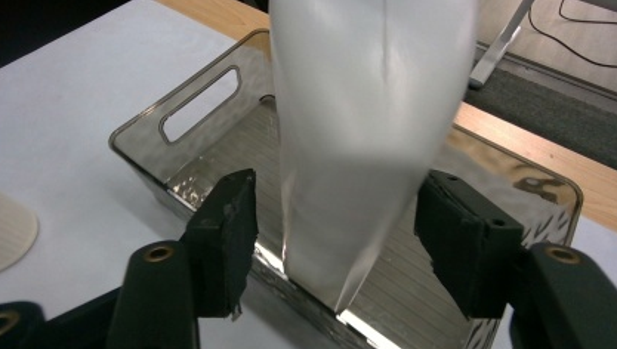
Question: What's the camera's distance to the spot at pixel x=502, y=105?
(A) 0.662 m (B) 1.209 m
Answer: (B) 1.209 m

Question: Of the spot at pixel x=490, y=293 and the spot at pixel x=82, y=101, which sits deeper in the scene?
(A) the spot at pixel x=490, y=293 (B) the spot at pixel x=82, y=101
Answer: (B) the spot at pixel x=82, y=101

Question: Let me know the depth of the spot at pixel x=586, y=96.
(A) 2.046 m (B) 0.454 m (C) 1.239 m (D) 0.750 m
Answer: (C) 1.239 m

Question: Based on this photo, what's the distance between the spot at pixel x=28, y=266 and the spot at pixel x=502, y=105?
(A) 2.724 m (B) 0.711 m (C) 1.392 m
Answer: (C) 1.392 m

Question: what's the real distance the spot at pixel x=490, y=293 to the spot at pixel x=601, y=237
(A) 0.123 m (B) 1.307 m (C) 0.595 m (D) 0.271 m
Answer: (D) 0.271 m

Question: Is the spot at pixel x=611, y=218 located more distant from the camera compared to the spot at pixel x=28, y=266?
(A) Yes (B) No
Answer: (A) Yes

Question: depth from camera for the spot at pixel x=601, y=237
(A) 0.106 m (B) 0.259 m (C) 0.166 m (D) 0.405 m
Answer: (B) 0.259 m

